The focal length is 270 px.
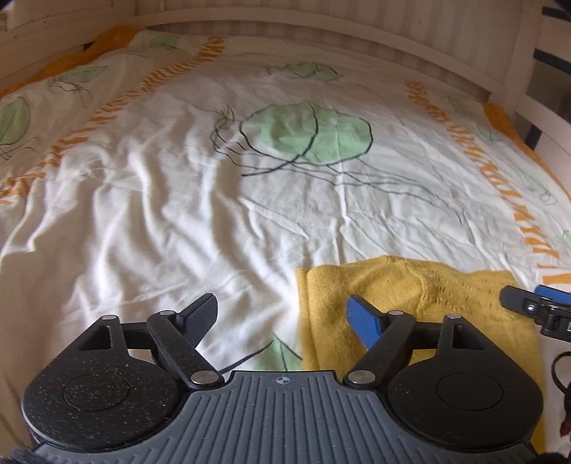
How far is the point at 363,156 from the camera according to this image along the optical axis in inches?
14.91

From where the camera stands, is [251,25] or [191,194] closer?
[191,194]

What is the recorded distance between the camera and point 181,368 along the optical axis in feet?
0.203

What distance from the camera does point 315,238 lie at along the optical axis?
253 millimetres

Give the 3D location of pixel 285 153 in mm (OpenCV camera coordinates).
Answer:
(4, -122, 371)

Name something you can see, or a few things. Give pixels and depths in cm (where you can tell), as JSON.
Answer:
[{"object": "white duvet", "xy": [178, 200], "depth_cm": 26.3}, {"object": "dark cable", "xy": [554, 376]}, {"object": "mustard-yellow knit garment", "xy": [410, 296], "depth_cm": 17.1}]

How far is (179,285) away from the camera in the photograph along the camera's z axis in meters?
0.194

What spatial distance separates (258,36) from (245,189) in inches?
40.93

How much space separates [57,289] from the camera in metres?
0.161

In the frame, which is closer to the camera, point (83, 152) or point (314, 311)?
point (314, 311)

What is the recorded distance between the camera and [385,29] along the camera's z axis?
825mm

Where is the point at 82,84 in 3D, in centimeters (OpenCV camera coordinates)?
(-49.2, -37.6, 42.6)

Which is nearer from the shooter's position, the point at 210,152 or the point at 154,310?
the point at 154,310

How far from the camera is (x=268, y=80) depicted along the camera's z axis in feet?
2.108

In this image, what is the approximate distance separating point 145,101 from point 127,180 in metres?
0.308

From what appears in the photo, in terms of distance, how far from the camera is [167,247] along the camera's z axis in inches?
8.59

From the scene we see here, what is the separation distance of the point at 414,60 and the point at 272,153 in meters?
1.067

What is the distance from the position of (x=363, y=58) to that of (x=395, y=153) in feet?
2.735
